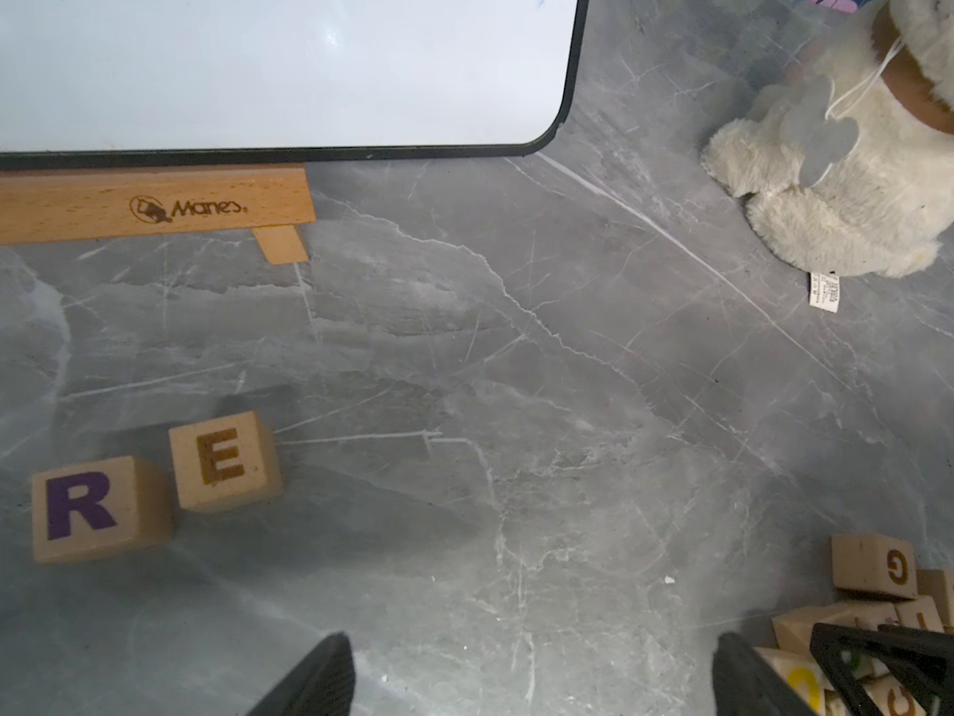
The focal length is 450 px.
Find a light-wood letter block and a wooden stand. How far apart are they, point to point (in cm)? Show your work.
Light-wood letter block: pixel (104, 503), depth ≈ 15.9 cm
Wooden stand: pixel (6, 196), depth ≈ 14.9 cm
Difference in the image plane ≈ 10.1 cm
Depth difference = 15.9 - 14.9 = 1.0 cm
Distance = sqrt(difference in the image plane^2 + depth difference^2) = sqrt(10.1^2 + 1.0^2) = 10.1 cm
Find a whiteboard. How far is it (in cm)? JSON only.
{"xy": [108, 78], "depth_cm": 15.4}
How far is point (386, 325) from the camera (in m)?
0.24
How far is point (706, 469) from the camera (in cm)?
27.2
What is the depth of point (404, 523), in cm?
21.4
